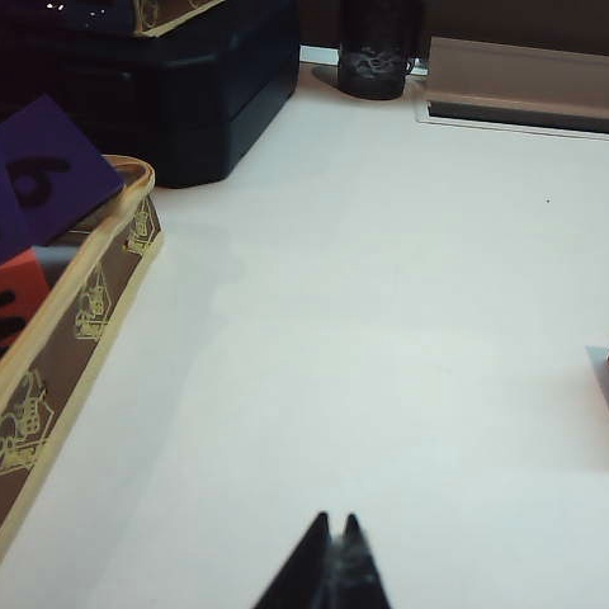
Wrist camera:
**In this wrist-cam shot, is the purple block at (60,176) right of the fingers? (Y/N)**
N

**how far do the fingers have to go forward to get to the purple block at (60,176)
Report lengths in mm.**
The remaining forward travel before the fingers are even with the purple block at (60,176) is 202 mm.

